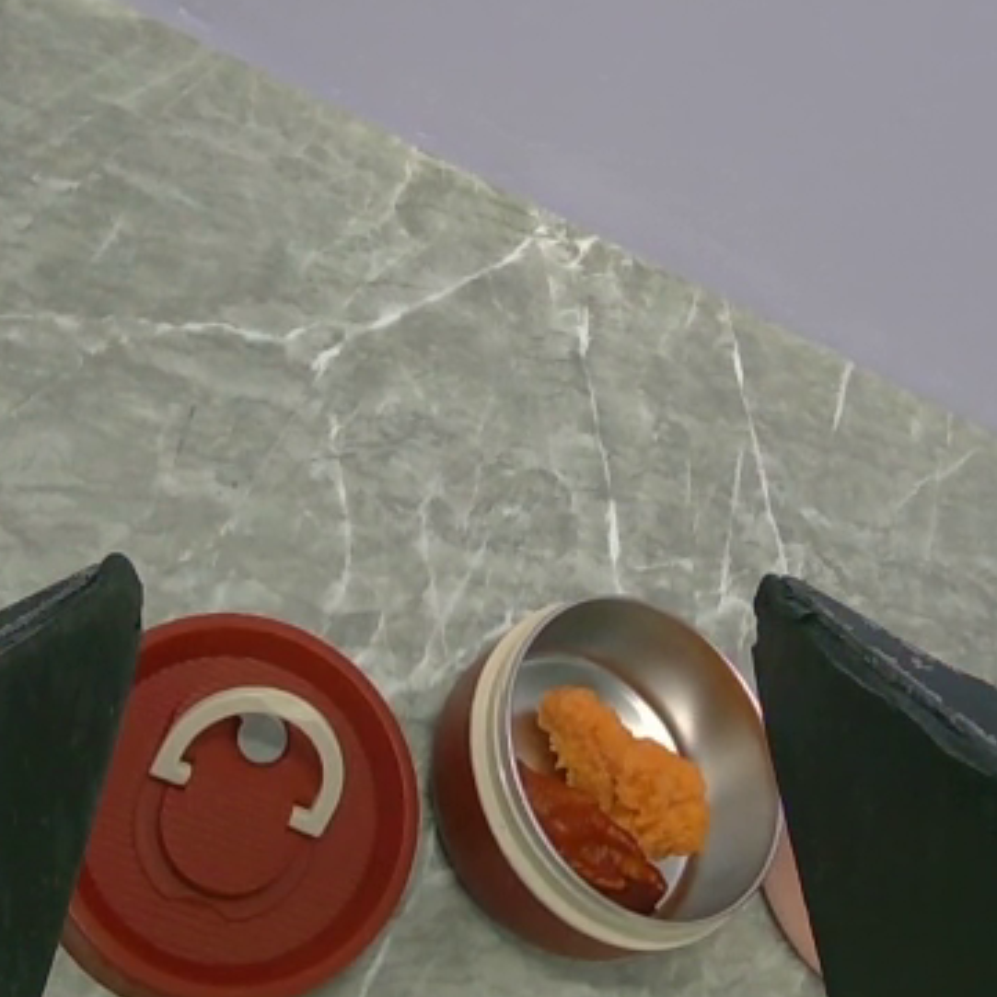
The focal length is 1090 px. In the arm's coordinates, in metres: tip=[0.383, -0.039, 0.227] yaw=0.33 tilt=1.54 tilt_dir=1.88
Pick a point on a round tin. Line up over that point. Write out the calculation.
Round tin: at (484, 749)
Spot straight below the gripper: (107, 920)
Error right in the picture ~ 0.096 m
Error up in the picture ~ 0.057 m
Picture right, in the arm's axes = (cos(yaw), sin(yaw)) = (cos(0.33), sin(0.33)) = (0.946, 0.324)
Picture up, in the arm's axes = (-sin(yaw), cos(yaw)) = (-0.324, 0.946)
Move = error right * picture right + error up * picture up = 0.096 * (0.946, 0.324) + 0.057 * (-0.324, 0.946) = (0.072, 0.085) m
Target = tip + move = (0.383, -0.039) + (0.072, 0.085) = (0.455, 0.046) m
Length of the move = sqrt(0.072**2 + 0.085**2) = 0.111 m
Lined up already (within 0.02 m)? 0.111 >= 0.02, so no
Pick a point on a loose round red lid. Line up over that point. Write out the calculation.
Loose round red lid: at (241, 813)
Spot straight below the gripper: (107, 920)
Error right in the picture ~ 0.032 m
Error up in the picture ~ 0.034 m
Picture right, in the arm's axes = (cos(yaw), sin(yaw)) = (cos(0.33), sin(0.33)) = (0.946, 0.324)
Picture up, in the arm's axes = (-sin(yaw), cos(yaw)) = (-0.324, 0.946)
Move = error right * picture right + error up * picture up = 0.032 * (0.946, 0.324) + 0.034 * (-0.324, 0.946) = (0.019, 0.043) m
Target = tip + move = (0.383, -0.039) + (0.019, 0.043) = (0.402, 0.004) m
Length of the move = sqrt(0.019**2 + 0.043**2) = 0.047 m
Lined up already (within 0.02 m)? 0.047 >= 0.02, so no
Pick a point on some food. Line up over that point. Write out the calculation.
Food: at (614, 777)
Spot straight below the gripper: (107, 920)
Error right in the picture ~ 0.151 m
Error up in the picture ~ 0.061 m
Picture right, in the arm's axes = (cos(yaw), sin(yaw)) = (cos(0.33), sin(0.33)) = (0.946, 0.324)
Picture up, in the arm's axes = (-sin(yaw), cos(yaw)) = (-0.324, 0.946)
Move = error right * picture right + error up * picture up = 0.151 * (0.946, 0.324) + 0.061 * (-0.324, 0.946) = (0.123, 0.107) m
Target = tip + move = (0.383, -0.039) + (0.123, 0.107) = (0.506, 0.068) m
Length of the move = sqrt(0.123**2 + 0.107**2) = 0.163 m
Lined up already (within 0.02 m)? 0.163 >= 0.02, so no
